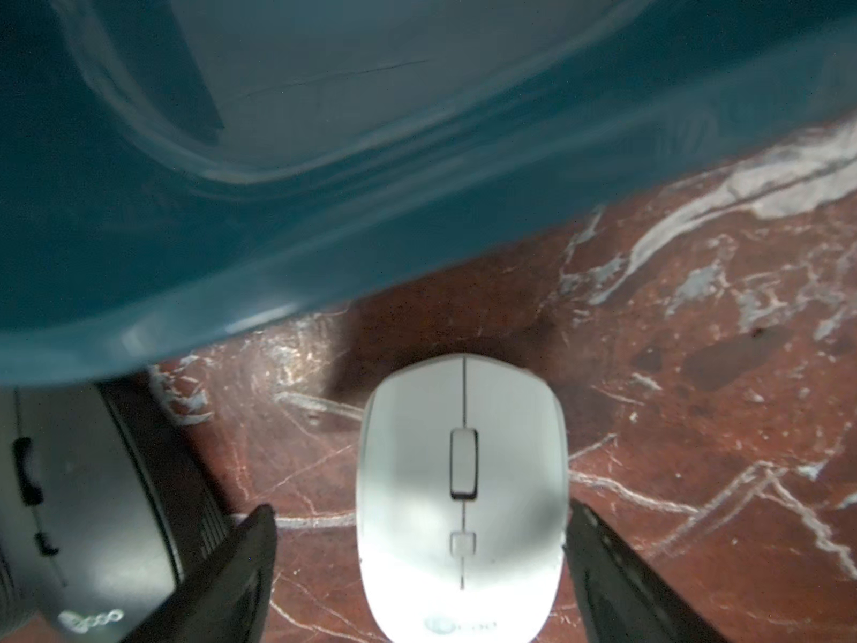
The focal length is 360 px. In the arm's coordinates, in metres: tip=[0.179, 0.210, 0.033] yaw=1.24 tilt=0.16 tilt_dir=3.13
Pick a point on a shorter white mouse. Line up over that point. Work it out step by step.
Shorter white mouse: pixel (461, 502)
Where the gripper would land: (423, 524)
Error right in the picture ≈ 0.010 m
Error up in the picture ≈ 0.008 m
Picture right, in the arm's axes = (cos(yaw), sin(yaw)) = (cos(1.24), sin(1.24)) = (0.325, 0.946)
Picture up, in the arm's axes = (-sin(yaw), cos(yaw)) = (-0.946, 0.325)
Move = error right · picture right + error up · picture up = 0.010 · (0.325, 0.946) + 0.008 · (-0.946, 0.325) = (-0.004, 0.012) m
Target = tip + move = (0.179, 0.210) + (-0.004, 0.012) = (0.175, 0.222) m
Length of the move = √((-0.004)² + 0.012²) = 0.013 m
Lined up to begin with (within 0.02 m)? 0.013 < 0.02, so yes
